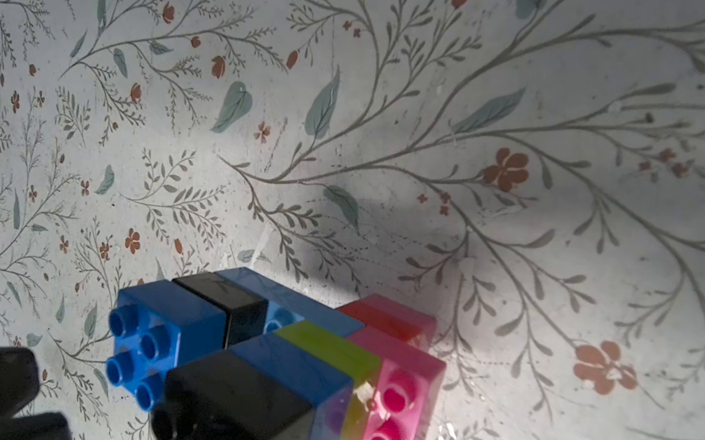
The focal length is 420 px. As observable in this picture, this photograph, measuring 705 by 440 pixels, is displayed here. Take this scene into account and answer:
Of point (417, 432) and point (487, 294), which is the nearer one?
point (417, 432)

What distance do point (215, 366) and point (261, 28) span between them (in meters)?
0.181

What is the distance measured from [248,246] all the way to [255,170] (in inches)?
1.58

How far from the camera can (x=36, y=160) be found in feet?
1.124

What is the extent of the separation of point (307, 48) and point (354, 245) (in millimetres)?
94

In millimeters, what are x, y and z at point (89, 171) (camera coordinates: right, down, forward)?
(-197, -33, 304)

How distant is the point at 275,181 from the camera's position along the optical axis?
0.222 meters

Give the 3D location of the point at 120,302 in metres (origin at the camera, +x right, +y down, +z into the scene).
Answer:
(-0.077, 0.026, 0.132)

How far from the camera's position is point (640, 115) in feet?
0.486

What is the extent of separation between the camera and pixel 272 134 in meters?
0.223

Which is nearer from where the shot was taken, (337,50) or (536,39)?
(536,39)

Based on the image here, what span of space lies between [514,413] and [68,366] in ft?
1.128

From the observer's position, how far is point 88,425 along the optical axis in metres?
0.315

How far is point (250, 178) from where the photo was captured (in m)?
0.230

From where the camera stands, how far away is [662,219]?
14.5cm

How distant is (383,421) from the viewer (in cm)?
12.9

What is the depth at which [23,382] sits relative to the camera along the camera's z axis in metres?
0.111

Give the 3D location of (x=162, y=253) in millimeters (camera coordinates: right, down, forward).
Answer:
(-126, 21, 267)

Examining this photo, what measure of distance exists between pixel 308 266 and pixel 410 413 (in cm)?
10.2

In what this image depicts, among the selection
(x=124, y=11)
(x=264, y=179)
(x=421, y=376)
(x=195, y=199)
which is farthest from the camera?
(x=124, y=11)

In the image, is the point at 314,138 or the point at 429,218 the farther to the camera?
the point at 314,138

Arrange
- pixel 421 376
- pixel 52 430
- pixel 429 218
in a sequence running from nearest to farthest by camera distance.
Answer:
pixel 52 430 < pixel 421 376 < pixel 429 218

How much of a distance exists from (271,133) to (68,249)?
0.221 m
